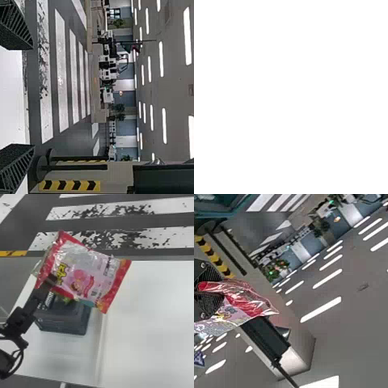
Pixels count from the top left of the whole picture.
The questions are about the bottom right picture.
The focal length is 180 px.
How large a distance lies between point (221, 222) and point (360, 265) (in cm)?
427.3

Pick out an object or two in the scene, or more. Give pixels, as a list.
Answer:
- snack bag (245,301)

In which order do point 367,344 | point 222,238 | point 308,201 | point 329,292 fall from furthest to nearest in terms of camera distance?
point 308,201 → point 329,292 → point 222,238 → point 367,344

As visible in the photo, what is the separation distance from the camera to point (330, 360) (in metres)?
2.722

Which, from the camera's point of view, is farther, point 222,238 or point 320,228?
point 320,228

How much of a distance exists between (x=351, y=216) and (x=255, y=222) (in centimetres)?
1083.7

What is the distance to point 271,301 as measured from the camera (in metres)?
3.044

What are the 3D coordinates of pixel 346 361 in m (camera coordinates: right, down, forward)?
(0.763, 0.984, 2.485)

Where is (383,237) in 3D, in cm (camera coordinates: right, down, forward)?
(322.3, -188.4, 631.6)

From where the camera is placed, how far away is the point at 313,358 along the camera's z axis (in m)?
3.047

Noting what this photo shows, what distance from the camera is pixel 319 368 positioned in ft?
8.934

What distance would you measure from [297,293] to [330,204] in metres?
4.462

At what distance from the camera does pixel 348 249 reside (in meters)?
8.536

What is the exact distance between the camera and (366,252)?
615.1cm

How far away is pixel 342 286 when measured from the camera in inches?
195.41

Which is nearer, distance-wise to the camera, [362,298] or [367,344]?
[367,344]

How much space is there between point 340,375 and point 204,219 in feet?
8.945

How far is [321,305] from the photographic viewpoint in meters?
4.866
